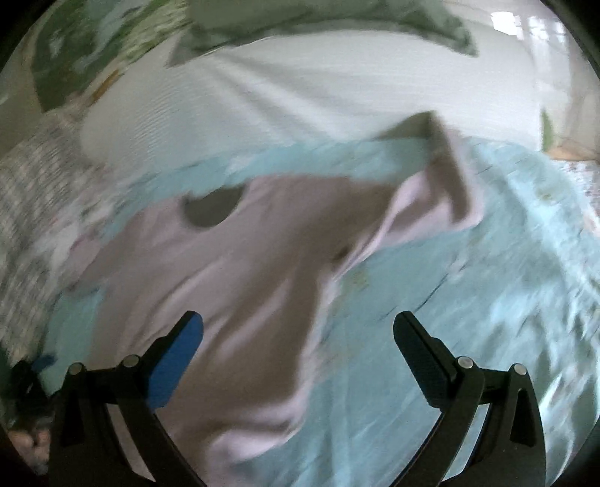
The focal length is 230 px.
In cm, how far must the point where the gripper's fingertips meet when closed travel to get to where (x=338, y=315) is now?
10.8

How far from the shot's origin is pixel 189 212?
0.408m

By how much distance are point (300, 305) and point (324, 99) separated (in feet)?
1.368

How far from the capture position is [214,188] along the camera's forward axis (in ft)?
1.512

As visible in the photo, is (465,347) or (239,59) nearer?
(465,347)

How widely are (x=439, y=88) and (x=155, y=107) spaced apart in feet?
2.218

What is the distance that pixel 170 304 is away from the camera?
0.875 ft

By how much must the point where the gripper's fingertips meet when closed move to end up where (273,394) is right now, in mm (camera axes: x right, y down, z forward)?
(-24, 99, 53)

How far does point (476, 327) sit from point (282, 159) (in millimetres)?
448

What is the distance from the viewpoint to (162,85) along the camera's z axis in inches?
14.78

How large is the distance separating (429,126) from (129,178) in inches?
34.57

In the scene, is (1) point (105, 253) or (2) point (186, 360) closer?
(2) point (186, 360)

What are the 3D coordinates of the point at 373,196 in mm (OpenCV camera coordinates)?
(109, -74, 318)

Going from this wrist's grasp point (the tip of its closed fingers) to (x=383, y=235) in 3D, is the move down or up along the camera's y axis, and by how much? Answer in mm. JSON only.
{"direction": "up", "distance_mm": 51}

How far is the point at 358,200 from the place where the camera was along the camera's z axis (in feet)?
1.066

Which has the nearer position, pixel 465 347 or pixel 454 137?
pixel 465 347

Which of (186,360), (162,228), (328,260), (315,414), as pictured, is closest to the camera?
(186,360)

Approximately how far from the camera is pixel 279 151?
0.477m

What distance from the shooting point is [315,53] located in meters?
0.349

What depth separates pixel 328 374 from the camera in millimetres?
188

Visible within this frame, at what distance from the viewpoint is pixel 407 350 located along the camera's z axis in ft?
0.283

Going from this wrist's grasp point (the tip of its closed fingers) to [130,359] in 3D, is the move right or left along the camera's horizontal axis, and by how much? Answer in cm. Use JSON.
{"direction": "left", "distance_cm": 6.1}

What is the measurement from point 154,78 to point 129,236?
38.8cm

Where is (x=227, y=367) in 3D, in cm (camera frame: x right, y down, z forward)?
(-7.7, 13.0, 21.8)

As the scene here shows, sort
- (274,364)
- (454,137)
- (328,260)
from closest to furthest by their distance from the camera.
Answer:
(274,364) → (328,260) → (454,137)

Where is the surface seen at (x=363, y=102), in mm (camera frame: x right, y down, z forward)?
(140, -309, 408)

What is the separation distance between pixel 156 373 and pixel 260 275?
22.7 cm
